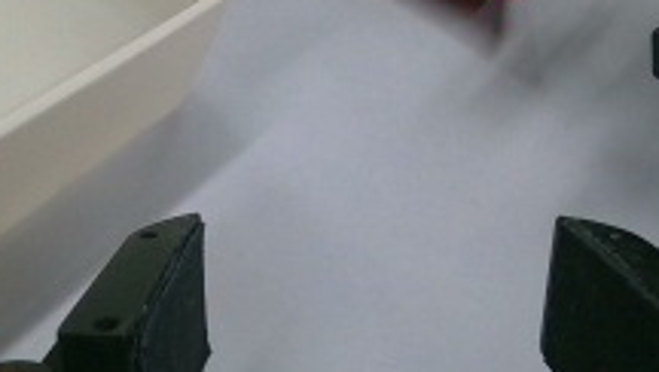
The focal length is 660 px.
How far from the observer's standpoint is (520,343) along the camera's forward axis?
0.633 ft

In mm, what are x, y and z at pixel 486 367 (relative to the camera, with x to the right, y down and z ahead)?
(44, 51, 184)

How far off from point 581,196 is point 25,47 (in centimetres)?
18.7

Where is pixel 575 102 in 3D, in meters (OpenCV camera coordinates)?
(0.096, -0.032, 0.266)

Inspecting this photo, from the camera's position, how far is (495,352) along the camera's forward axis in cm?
18.8

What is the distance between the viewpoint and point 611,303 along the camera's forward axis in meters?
0.086

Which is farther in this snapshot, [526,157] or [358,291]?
[526,157]

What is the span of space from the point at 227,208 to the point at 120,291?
0.340 ft

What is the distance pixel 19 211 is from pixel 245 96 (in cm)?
7.9

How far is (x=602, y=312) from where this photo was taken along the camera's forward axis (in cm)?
8.9

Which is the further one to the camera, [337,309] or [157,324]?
[337,309]

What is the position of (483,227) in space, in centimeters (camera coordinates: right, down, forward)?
(4.9, 1.4, 21.3)

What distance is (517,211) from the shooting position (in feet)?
0.729

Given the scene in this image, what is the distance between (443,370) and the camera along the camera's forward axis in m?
0.179

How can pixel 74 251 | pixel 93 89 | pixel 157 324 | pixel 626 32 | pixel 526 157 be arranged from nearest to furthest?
1. pixel 157 324
2. pixel 93 89
3. pixel 74 251
4. pixel 526 157
5. pixel 626 32

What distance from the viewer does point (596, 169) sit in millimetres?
249

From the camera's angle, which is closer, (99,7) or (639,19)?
(99,7)

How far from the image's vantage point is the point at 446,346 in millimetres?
183

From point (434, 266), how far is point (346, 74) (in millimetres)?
75

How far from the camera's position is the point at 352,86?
22.8 cm

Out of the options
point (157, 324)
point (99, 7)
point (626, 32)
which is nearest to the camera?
point (157, 324)

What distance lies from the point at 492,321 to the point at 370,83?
0.091 meters

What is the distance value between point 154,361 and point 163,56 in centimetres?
9.6
